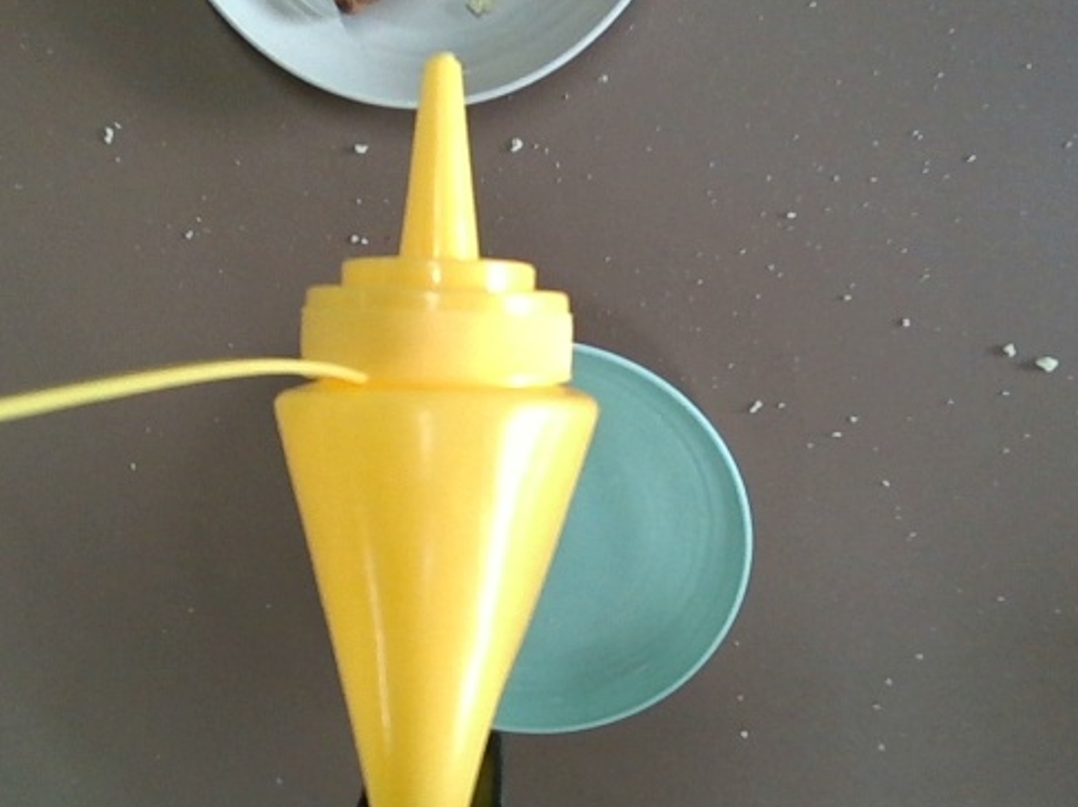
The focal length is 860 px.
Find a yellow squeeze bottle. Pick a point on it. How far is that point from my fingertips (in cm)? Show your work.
Where the fingertips would meet: pixel (446, 784), depth: about 16.4 cm
Yellow squeeze bottle: pixel (435, 468), depth: about 10.3 cm
Ahead = object depth - fingertip depth = 10.3 - 16.4 = -6.1 cm
Right of the fingertips: about 0.3 cm
Down from the fingertips: about -6.0 cm
Distance = sqrt(ahead^2 + right^2 + down^2) = sqrt((-6.1)^2 + 0.3^2 + (-6.0)^2) = 8.6 cm
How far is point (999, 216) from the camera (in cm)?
34.4
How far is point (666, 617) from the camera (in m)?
0.410
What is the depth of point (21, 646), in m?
0.463
